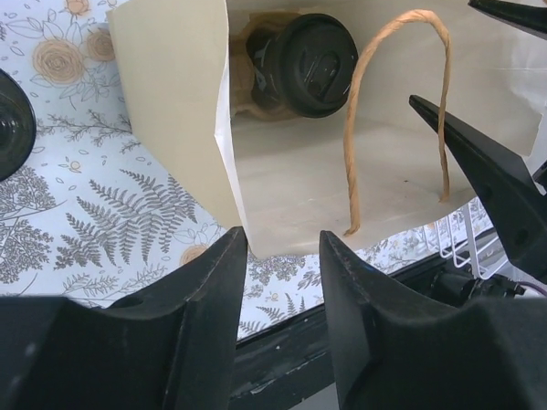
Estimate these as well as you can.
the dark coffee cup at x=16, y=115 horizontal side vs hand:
Left
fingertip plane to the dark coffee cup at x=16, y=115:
0.11 m
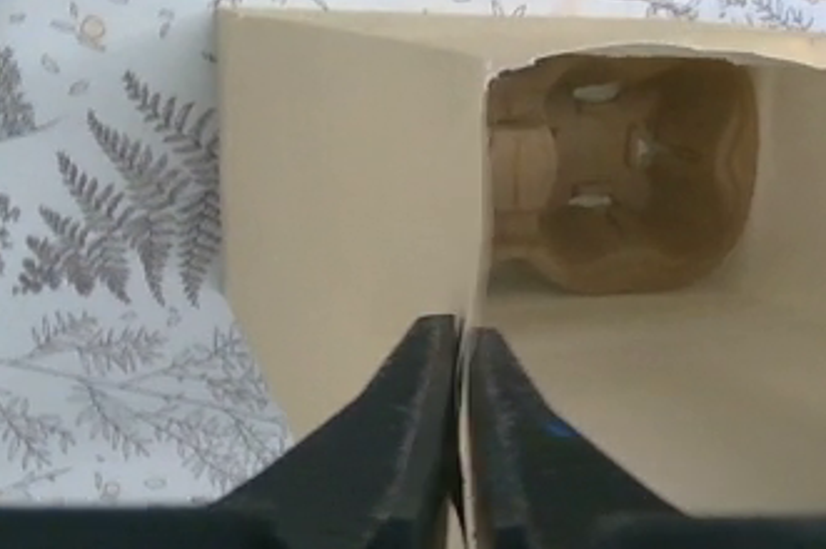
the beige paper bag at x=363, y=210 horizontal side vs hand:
Left
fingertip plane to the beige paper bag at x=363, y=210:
0.04 m
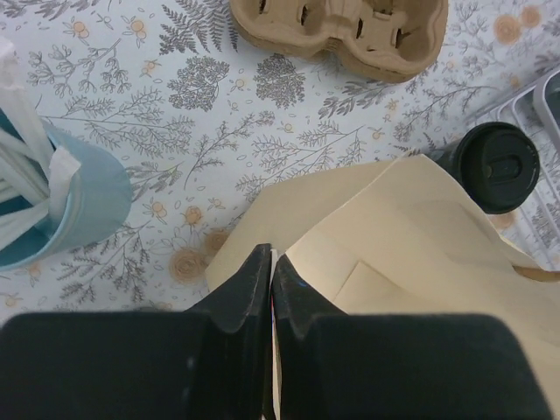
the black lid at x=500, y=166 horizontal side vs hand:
Right
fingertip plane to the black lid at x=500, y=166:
0.16 m
